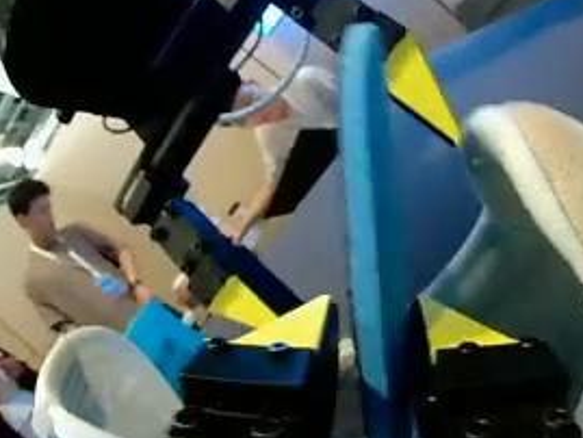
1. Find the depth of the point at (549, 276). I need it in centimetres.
11.8 cm
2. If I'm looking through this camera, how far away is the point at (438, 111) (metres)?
0.135 m
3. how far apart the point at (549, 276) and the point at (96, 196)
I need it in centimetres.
268.4 cm
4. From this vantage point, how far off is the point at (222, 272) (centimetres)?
17.2 cm
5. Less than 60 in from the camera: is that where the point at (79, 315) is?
no
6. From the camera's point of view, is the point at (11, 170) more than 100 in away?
yes
